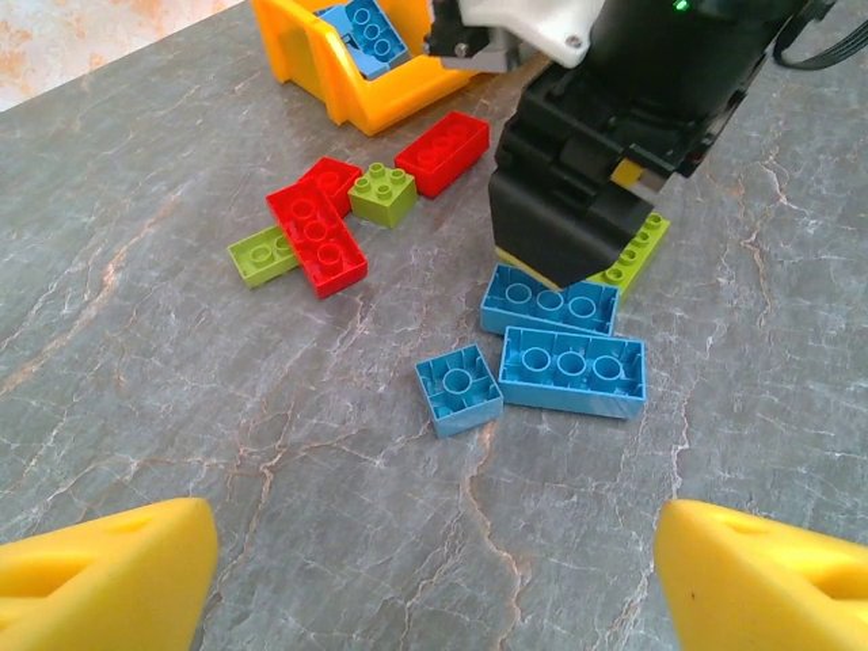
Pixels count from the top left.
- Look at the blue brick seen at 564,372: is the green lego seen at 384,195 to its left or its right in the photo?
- Left.
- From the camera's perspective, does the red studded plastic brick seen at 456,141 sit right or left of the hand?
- Right.
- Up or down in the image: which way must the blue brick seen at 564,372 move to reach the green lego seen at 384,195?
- Up.
